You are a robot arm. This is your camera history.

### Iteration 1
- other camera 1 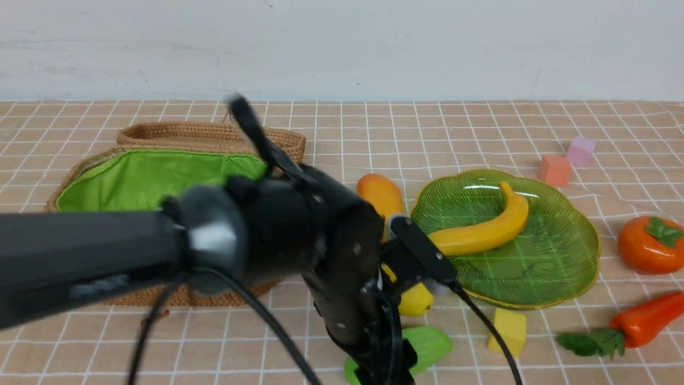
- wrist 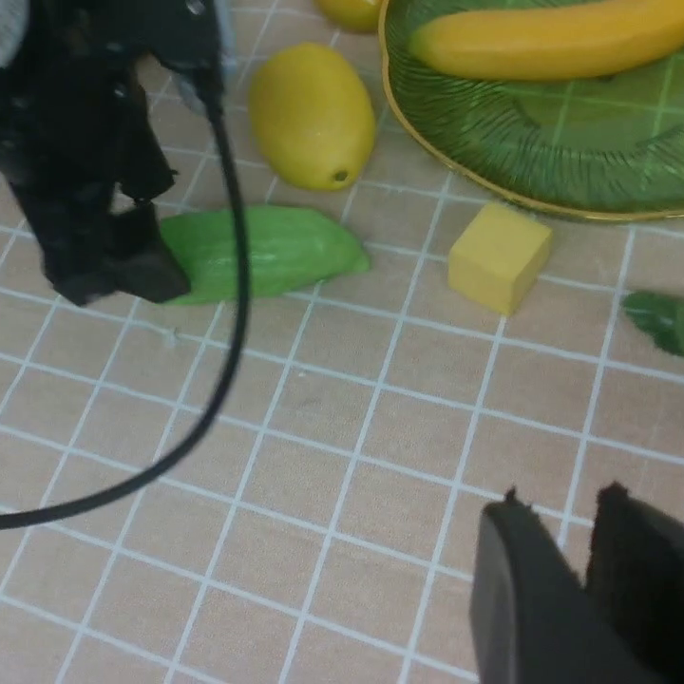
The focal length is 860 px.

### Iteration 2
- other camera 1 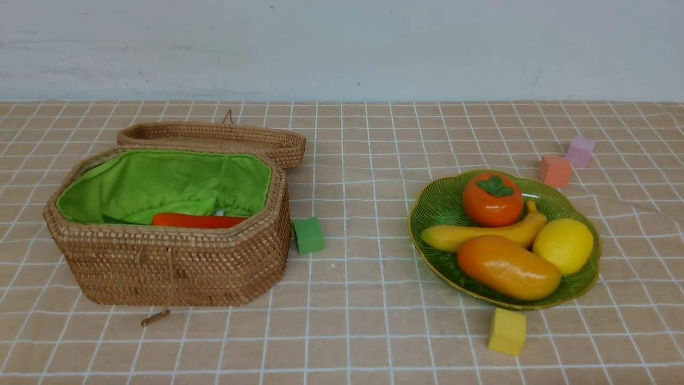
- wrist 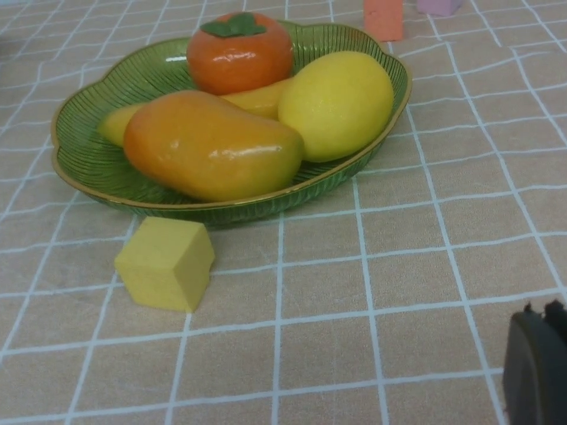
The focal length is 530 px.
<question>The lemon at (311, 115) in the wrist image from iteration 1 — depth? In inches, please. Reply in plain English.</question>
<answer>The lemon at (311, 115) in the wrist image from iteration 1 has a depth from the camera of 17.7 in.</answer>
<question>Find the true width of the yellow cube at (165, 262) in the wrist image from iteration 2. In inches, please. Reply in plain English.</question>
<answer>The true width of the yellow cube at (165, 262) in the wrist image from iteration 2 is 1.9 in.</answer>
